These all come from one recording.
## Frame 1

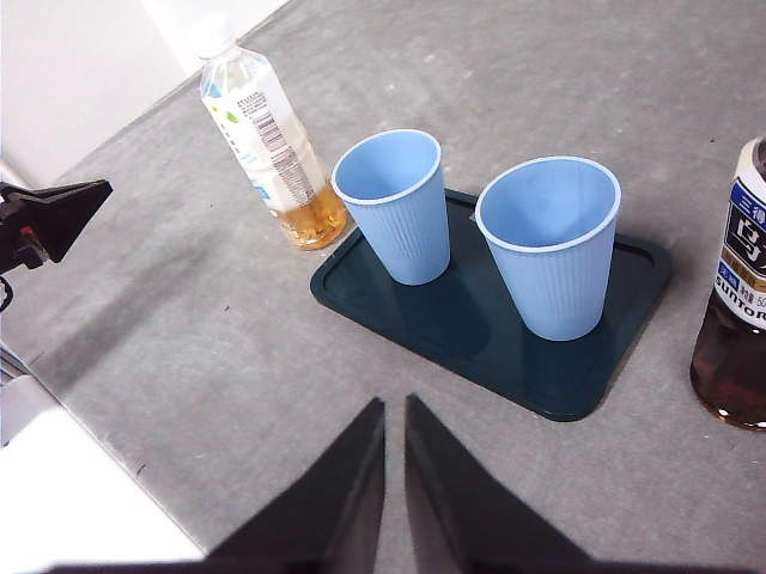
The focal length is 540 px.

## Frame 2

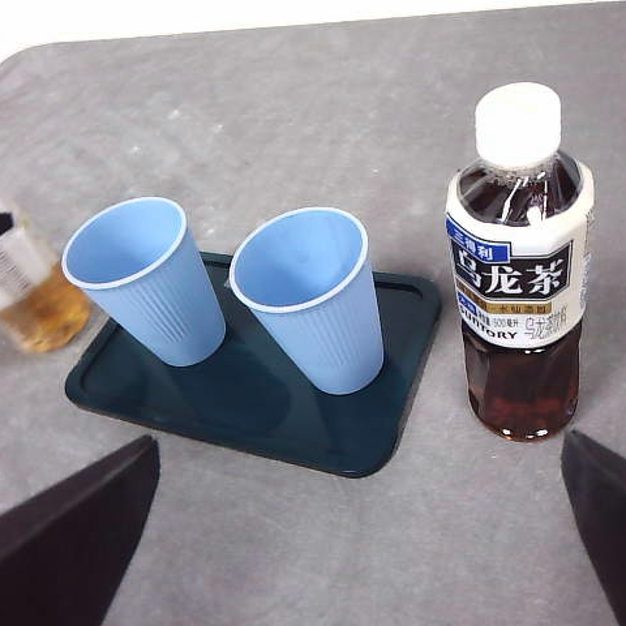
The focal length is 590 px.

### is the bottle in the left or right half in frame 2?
Right.

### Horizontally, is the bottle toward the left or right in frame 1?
Left.

